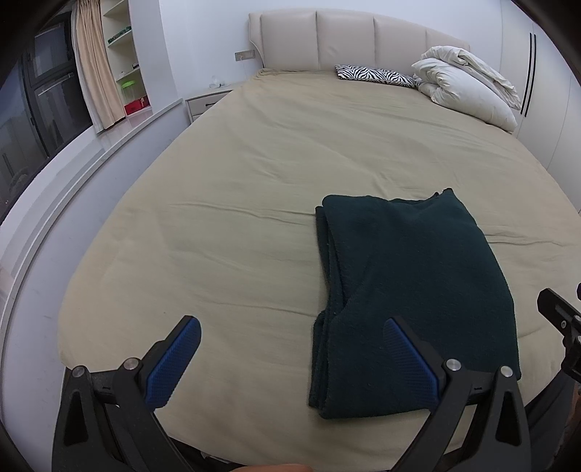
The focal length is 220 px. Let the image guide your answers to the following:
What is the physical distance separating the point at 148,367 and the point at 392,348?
0.109 m

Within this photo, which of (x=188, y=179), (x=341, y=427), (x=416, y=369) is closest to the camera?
(x=416, y=369)

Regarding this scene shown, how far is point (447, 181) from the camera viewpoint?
1.216ft

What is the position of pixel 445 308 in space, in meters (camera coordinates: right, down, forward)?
(0.168, 0.062, 0.192)

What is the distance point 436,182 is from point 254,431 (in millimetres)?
495

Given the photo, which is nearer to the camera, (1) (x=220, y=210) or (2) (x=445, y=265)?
(2) (x=445, y=265)

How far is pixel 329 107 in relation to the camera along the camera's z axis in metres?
0.652

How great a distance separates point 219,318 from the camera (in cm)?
22.1

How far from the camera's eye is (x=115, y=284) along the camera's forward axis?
0.251 m

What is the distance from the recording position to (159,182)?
410 millimetres

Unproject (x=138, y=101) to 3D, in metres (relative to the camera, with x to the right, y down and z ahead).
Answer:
(-1.610, -1.583, 1.543)

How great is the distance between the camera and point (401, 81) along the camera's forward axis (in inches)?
43.27

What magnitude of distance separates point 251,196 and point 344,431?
33.6 centimetres

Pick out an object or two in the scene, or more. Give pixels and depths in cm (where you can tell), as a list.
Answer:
- dark green garment [414,290]: 20.9 cm
- zebra-print pillow [374,74]: 113.2 cm
- nightstand [206,101]: 156.2 cm
- bundled white duvet [468,86]
- beige bed [254,203]: 33.4 cm

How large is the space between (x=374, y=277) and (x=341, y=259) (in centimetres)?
4.1

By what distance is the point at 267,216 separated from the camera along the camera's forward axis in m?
0.313

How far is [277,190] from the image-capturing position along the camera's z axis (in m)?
0.351

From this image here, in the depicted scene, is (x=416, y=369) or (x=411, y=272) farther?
(x=411, y=272)
